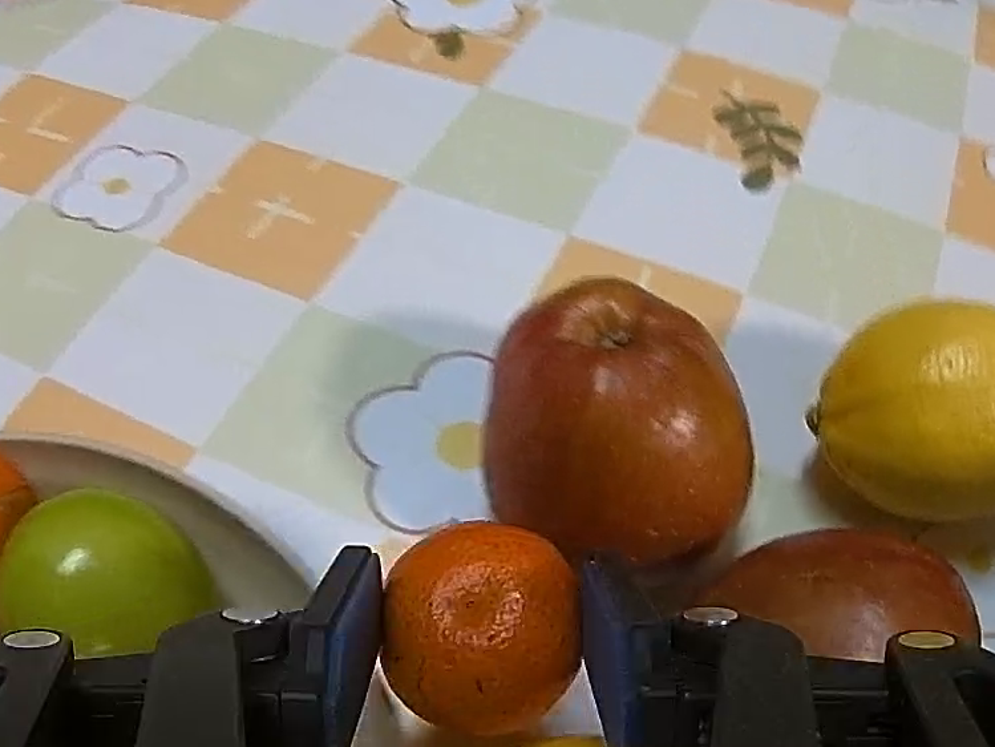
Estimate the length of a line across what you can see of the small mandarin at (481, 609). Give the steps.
Actual size: about 3.6 cm
Edge pixels: (481, 521), (481, 739)
Size in pixels = 739 - 521 = 218 px
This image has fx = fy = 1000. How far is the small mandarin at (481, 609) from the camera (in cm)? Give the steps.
Depth = focal length * actual size / size in pixels = 1000 * 3.6 / 218 = 16.5 cm
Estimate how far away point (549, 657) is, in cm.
15.2
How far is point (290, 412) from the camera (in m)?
0.257
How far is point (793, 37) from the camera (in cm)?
36.6
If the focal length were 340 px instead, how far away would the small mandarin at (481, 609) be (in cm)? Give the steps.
Depth = focal length * actual size / size in pixels = 340 * 3.6 / 218 = 5.6 cm
